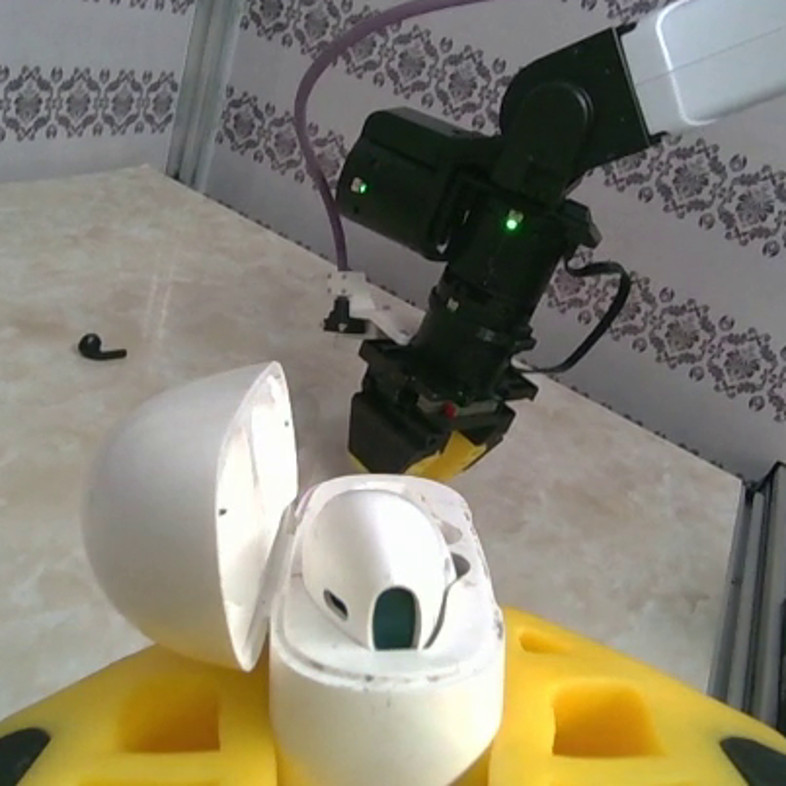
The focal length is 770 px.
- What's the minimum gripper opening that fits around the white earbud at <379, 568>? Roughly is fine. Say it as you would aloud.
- Fifteen millimetres
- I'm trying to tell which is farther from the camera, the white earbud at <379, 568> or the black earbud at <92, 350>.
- The black earbud
